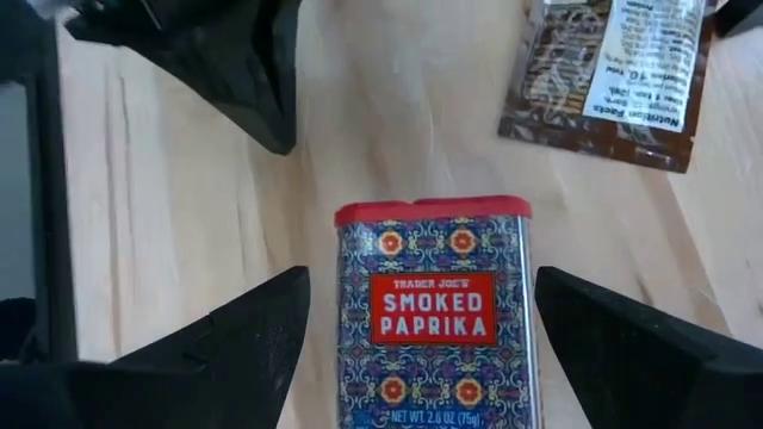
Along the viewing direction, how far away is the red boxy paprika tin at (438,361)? 115 millimetres.
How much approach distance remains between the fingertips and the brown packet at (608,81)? 82 millimetres.
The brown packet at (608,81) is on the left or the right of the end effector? Right.
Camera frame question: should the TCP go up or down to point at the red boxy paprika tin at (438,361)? Down.
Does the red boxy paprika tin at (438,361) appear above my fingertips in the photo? No.
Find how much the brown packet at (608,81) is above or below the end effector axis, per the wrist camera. 52 millimetres up.
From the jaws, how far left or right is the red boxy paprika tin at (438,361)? 4 millimetres right.
